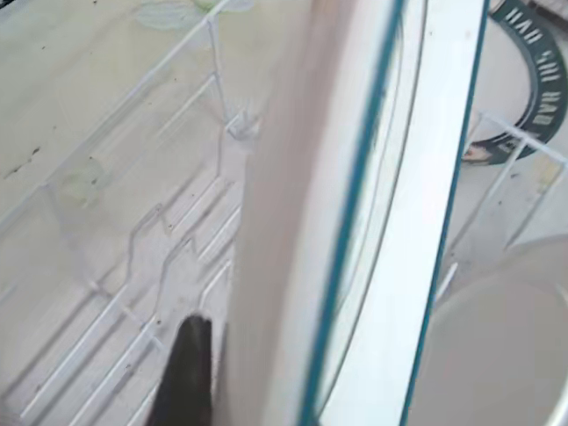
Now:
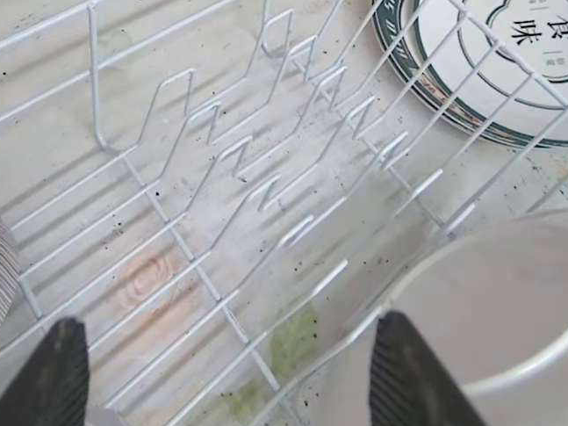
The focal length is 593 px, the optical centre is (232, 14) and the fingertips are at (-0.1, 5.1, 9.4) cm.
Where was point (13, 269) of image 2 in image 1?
out of view
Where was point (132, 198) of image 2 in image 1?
[136, 339]
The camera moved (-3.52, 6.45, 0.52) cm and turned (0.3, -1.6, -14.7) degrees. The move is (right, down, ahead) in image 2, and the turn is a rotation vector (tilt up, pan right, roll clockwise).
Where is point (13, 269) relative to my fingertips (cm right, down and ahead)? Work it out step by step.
Same point in image 1: out of view, so can't triangulate
Depth by eye: about 30.2 cm
Right of the camera: about -11.2 cm
Down from the camera: about 12.1 cm
From the fingertips = (right, down, depth) - fingertips = (-11.2, 12.1, 30.2) - (-0.1, 5.1, 9.4) = (-11.1, 7.0, 20.8) cm
Between the fingers? no
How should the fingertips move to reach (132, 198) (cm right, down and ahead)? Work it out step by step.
Same point in image 1: (136, 339)
Lens distortion: small, but non-square pixels can throw off triangulation
Depth by eye: about 35.2 cm
Right of the camera: about -6.0 cm
Down from the camera: about 10.2 cm
From the fingertips = (right, down, depth) - fingertips = (-6.0, 10.2, 35.2) - (-0.1, 5.1, 9.4) = (-5.9, 5.1, 25.8) cm
Between the fingers? no
